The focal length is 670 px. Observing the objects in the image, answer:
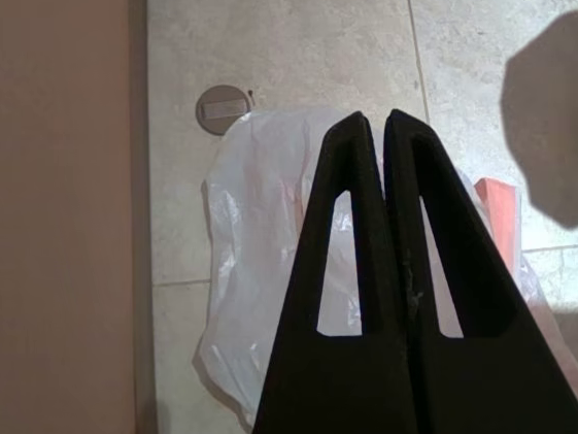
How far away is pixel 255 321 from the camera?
2.038 ft

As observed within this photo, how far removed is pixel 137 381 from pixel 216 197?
7.17 inches

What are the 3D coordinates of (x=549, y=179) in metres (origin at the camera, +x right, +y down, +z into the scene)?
(0.281, -0.041, 0.713)

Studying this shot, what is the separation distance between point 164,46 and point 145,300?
0.293m

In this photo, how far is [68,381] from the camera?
467 millimetres

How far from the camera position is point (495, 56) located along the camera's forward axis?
0.760 m

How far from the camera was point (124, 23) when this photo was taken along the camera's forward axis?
66.3 cm

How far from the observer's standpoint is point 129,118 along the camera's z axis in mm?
656

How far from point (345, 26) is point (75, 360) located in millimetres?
484

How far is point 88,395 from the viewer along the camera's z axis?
1.638ft

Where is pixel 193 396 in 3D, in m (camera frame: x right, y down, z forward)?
(-0.090, 0.166, 0.648)

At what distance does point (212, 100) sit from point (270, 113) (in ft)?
0.275

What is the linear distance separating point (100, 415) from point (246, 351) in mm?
143

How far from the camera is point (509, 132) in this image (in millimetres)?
729

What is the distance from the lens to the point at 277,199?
635mm

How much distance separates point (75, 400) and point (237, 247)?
0.716ft

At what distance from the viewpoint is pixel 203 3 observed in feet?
2.543

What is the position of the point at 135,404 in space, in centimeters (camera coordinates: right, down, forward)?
(-13.2, 16.0, 59.8)
